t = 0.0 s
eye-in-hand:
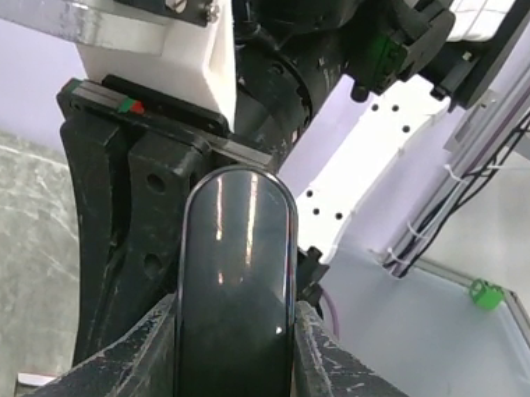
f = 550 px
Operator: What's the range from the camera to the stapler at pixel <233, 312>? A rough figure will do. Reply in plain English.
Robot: The distance from the camera to the stapler at pixel <233, 312> is 12cm.
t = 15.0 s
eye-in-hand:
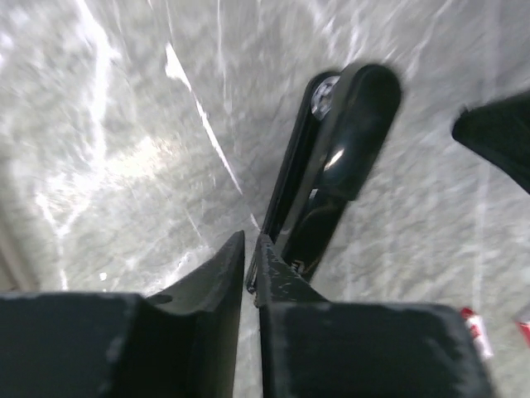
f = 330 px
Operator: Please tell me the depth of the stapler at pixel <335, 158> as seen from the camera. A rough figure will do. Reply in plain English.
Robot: The distance between the lens and the stapler at pixel <335, 158> is 15cm.
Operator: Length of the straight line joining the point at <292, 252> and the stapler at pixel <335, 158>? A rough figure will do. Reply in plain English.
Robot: The distance from the point at <292, 252> to the stapler at pixel <335, 158> is 5cm.
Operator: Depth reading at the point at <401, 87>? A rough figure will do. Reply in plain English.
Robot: The distance between the camera and the point at <401, 87> comes out to 14cm.
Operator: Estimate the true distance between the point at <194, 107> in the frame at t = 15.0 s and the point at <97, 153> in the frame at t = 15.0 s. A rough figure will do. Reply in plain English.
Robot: Between the point at <194, 107> in the frame at t = 15.0 s and the point at <97, 153> in the frame at t = 15.0 s, the distance is 6cm.
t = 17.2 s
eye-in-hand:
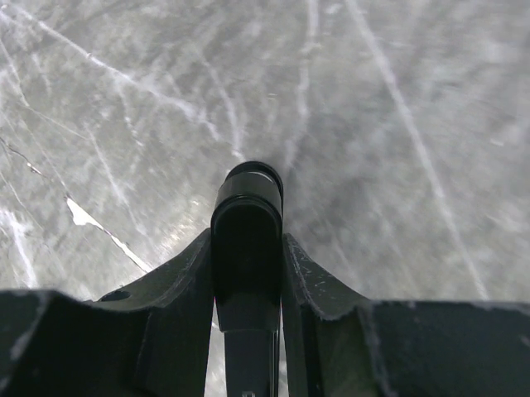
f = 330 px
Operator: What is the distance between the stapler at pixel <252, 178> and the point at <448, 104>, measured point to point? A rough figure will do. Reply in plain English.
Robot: The stapler at pixel <252, 178> and the point at <448, 104> are 15cm apart.
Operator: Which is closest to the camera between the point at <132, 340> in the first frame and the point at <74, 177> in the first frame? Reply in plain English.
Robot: Looking at the point at <132, 340> in the first frame and the point at <74, 177> in the first frame, what sits nearer the lens is the point at <132, 340> in the first frame.
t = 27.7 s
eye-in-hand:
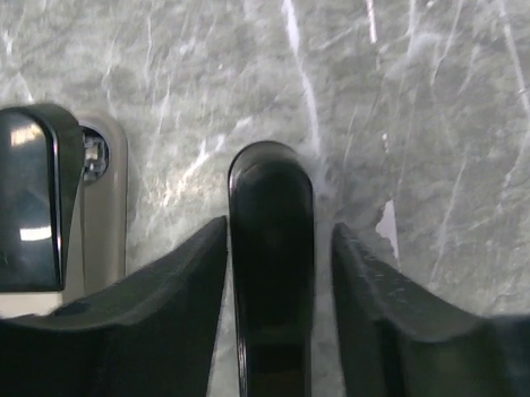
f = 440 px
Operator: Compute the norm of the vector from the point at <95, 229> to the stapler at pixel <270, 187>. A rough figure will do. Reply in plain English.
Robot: The distance separating the point at <95, 229> and the stapler at pixel <270, 187> is roughly 9cm.
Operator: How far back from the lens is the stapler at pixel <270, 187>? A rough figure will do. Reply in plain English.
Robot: In camera coordinates, the stapler at pixel <270, 187> has a depth of 14cm.
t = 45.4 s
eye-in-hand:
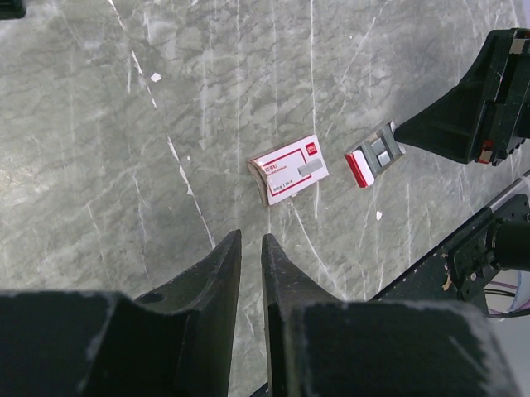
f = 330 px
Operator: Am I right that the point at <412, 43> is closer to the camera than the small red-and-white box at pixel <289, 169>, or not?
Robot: no
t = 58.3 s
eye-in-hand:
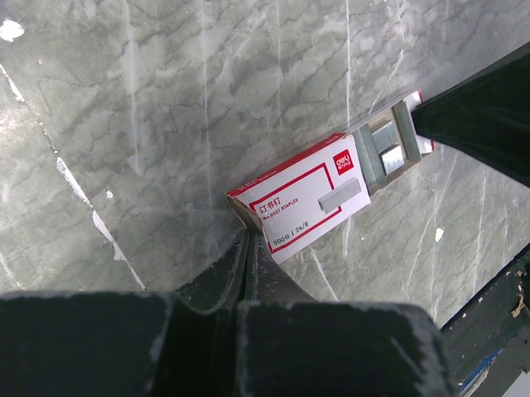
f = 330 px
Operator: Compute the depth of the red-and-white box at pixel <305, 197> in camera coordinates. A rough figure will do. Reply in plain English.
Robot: The red-and-white box at pixel <305, 197> sits 15cm from the camera.
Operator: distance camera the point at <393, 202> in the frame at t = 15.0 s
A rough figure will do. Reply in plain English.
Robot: Seen from the camera, the point at <393, 202> in the frame at t = 15.0 s lies at a depth of 23cm.
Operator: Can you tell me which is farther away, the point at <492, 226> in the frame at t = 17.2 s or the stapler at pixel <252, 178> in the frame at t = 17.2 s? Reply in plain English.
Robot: Ranking the point at <492, 226> in the frame at t = 17.2 s and the stapler at pixel <252, 178> in the frame at t = 17.2 s by depth, the farther comes out as the point at <492, 226> in the frame at t = 17.2 s.
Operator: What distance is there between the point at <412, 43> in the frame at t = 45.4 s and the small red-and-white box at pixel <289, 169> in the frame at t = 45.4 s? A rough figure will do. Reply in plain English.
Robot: The distance separating the point at <412, 43> in the frame at t = 45.4 s and the small red-and-white box at pixel <289, 169> in the frame at t = 45.4 s is roughly 24cm.
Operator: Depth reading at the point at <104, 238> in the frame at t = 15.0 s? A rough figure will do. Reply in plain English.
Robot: The point at <104, 238> in the frame at t = 15.0 s lies at roughly 20cm from the camera.
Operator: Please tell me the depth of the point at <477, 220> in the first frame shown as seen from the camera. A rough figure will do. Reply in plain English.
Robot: From the look of it, the point at <477, 220> in the first frame shown is 95cm from the camera.
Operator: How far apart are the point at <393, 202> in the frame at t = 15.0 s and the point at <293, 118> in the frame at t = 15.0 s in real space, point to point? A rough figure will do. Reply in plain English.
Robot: Measured point to point, the point at <393, 202> in the frame at t = 15.0 s and the point at <293, 118> in the frame at t = 15.0 s are 9cm apart.
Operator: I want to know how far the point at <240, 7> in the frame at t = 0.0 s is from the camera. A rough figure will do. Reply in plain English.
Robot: The camera sees the point at <240, 7> in the frame at t = 0.0 s at a depth of 22cm.
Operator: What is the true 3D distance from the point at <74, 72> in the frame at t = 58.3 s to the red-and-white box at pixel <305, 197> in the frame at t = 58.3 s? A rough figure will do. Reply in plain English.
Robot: The distance of the point at <74, 72> in the frame at t = 58.3 s from the red-and-white box at pixel <305, 197> in the frame at t = 58.3 s is about 10cm.
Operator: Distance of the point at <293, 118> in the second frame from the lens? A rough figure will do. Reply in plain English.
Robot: The point at <293, 118> in the second frame appears at a camera distance of 21cm.
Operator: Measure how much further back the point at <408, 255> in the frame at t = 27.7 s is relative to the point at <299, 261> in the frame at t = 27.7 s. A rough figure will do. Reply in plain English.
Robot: The additional distance from the camera to the point at <408, 255> in the frame at t = 27.7 s, beyond the point at <299, 261> in the frame at t = 27.7 s, is 7cm.
